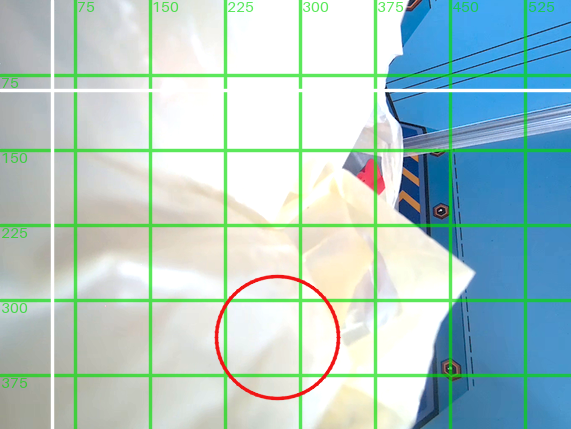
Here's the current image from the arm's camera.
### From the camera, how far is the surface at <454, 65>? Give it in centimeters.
68.2 centimetres

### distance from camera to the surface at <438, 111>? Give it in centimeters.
82.5 centimetres

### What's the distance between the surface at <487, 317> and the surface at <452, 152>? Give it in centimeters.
45.4 centimetres

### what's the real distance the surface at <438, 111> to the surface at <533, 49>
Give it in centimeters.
23.2 centimetres

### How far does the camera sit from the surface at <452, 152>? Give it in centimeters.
89.2 centimetres

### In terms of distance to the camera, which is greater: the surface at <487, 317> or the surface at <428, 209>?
The surface at <428, 209>

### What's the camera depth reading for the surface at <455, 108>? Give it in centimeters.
80.3 centimetres

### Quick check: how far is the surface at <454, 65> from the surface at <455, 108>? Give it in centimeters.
15.1 centimetres

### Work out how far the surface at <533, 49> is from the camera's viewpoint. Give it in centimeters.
62.3 centimetres

